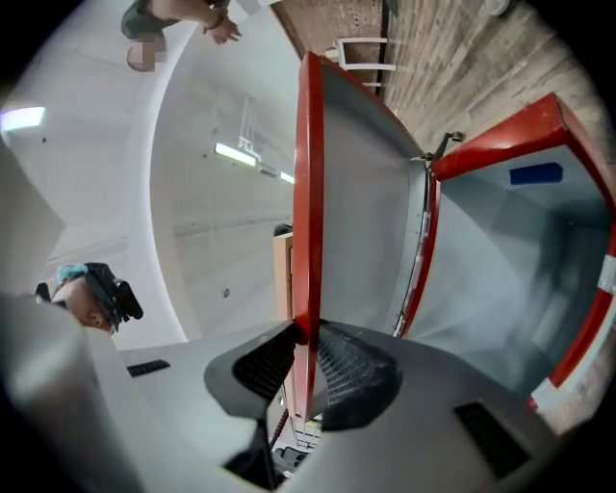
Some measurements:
[request] From the camera's viewpoint, is point [186, 249] closer in than point [265, 292]?
[reply] Yes
[request] From where this photo was taken, how far away is point [440, 243]? Answer in a sentence.
[reply] From the viewpoint of this photo, point [440, 243] is 2.5 ft away.
[request] Relative to the camera, is point [225, 185] farther off than point [283, 228]?
[reply] Yes
[request] how far between point [260, 310] and point [225, 185]
Answer in a sentence.
[reply] The segment joining point [260, 310] and point [225, 185] has a length of 14.1 ft.
[request] Has point [180, 314] got more than 2 ft of space between it and the camera?
[reply] Yes
[request] How far into the scene is point [260, 310], counting from the camera? Answer in a sentence.
[reply] The camera is separated from point [260, 310] by 16.6 ft.
